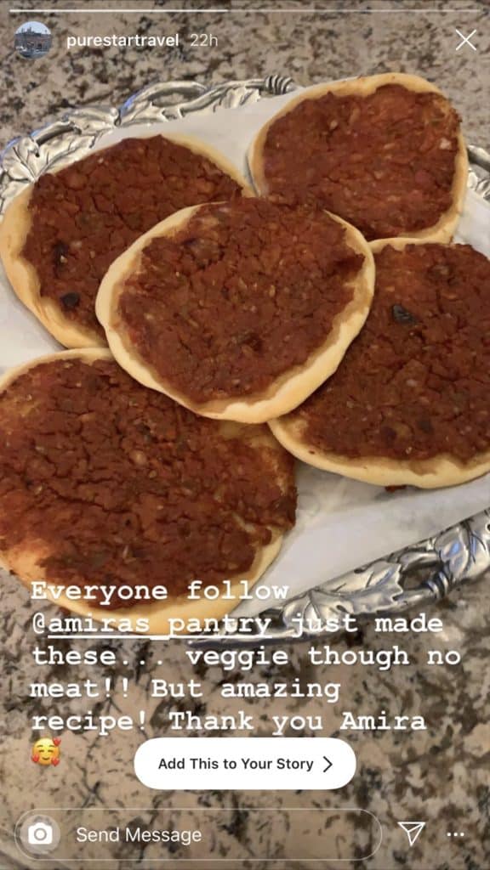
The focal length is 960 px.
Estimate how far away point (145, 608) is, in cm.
43.3
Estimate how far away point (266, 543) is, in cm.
44.5
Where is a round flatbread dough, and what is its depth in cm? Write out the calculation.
Pixel: (237, 304)
Endpoints: (106, 333), (373, 279)
Apparent size = √((373 − 106)² + (333 − 279)²) = 272 px
Physical size ≈ 13.0 cm
Distance from the camera = focal length × physical size ÷ apparent size = 960 × 13.0 ÷ 272 = 45.9 cm
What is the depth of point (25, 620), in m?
0.449
